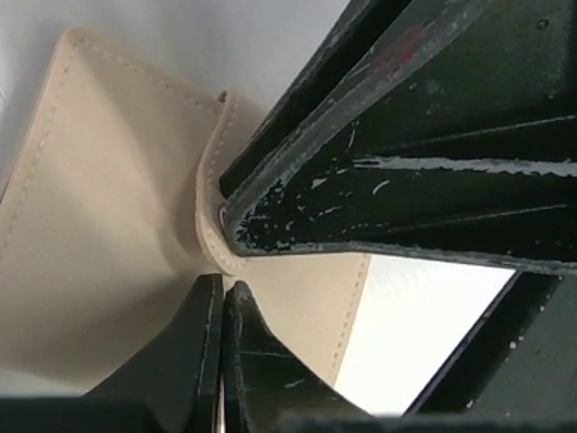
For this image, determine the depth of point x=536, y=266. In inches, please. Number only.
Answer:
4.8
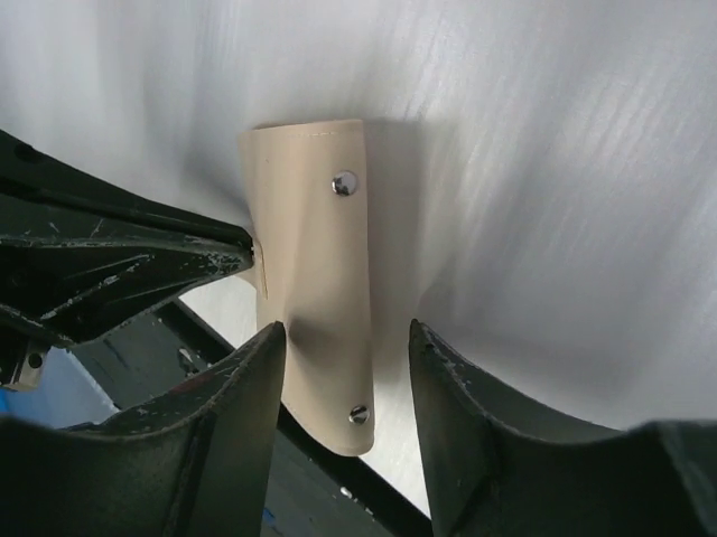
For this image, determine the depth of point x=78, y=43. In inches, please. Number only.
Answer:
9.2
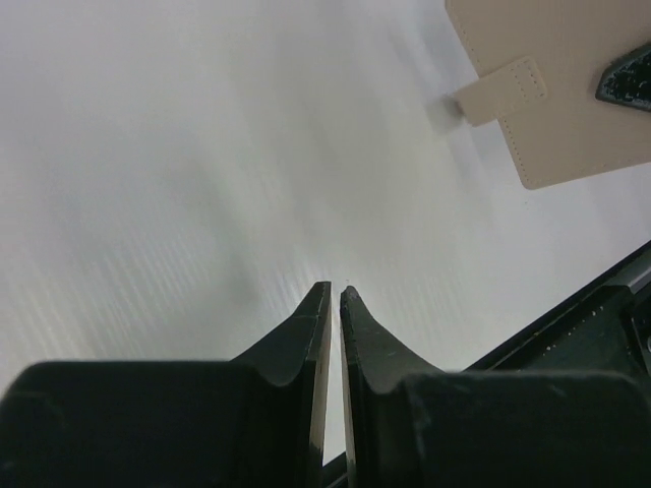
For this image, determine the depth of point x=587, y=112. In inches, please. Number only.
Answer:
6.9
